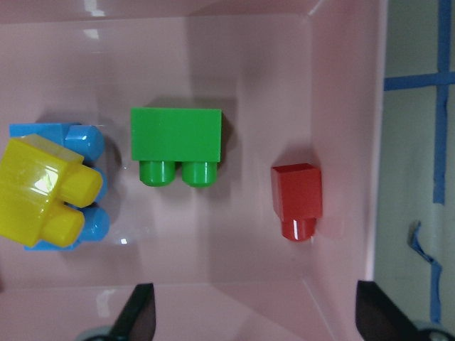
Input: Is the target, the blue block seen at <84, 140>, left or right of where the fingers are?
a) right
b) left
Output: b
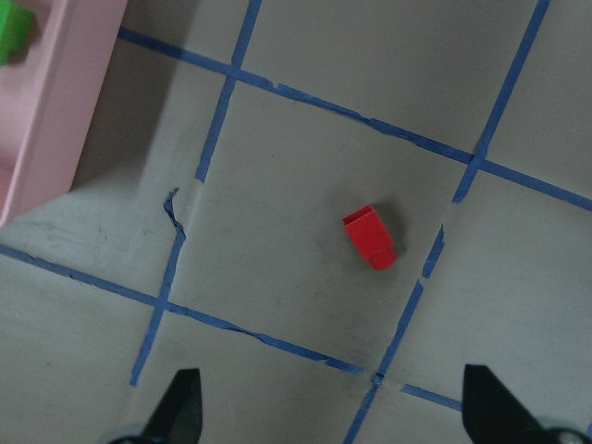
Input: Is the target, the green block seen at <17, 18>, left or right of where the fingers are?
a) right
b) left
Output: b
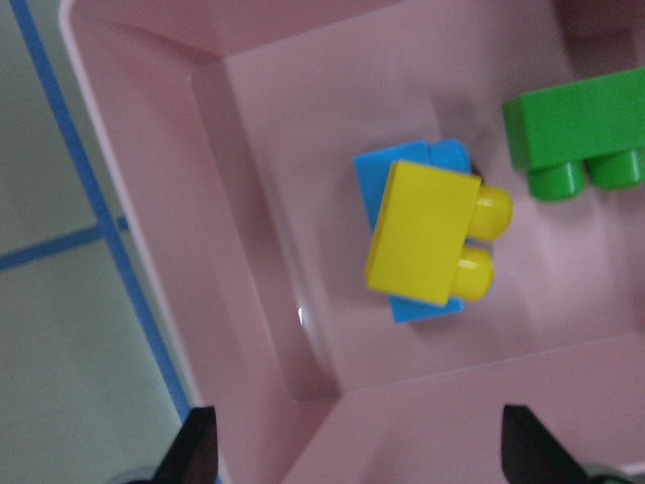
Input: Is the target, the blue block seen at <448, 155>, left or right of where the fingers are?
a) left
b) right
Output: b
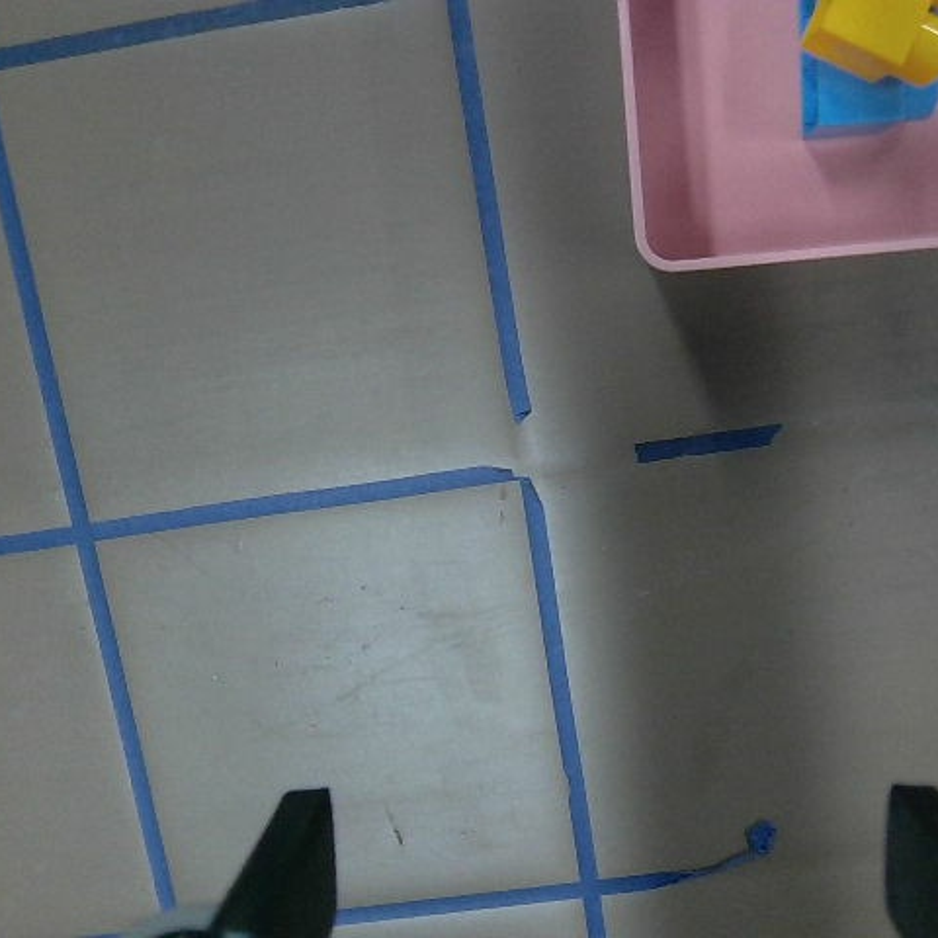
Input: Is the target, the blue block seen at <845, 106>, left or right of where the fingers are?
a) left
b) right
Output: b
